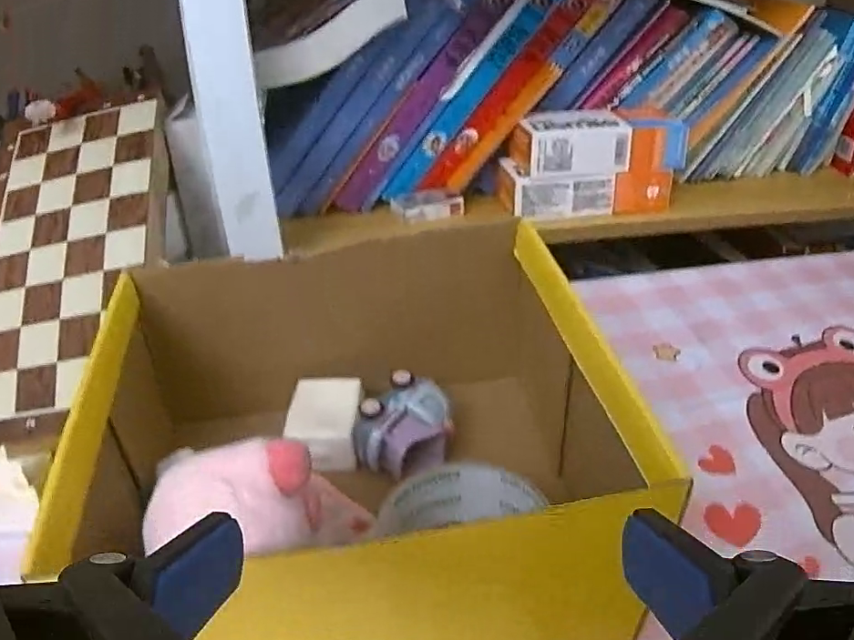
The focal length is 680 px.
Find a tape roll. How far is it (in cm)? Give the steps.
Position in the image: (461, 502)
Opposite edges: (380, 506), (529, 481)
Span in the image = √((529 − 380)² + (506 − 481)²) = 151 px
Real span ≈ 7.2 cm
Distance from the camera = focal length × real span ÷ span in the image = 680 × 7.2 ÷ 151 = 32.4 cm
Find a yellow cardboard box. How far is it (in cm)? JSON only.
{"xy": [434, 594], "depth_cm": 22.9}
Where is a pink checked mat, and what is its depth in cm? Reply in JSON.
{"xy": [753, 311], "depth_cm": 51.3}
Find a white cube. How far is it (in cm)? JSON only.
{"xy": [324, 411], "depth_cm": 39.0}
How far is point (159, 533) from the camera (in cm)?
24.2
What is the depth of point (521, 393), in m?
0.440
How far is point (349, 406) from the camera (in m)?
0.392
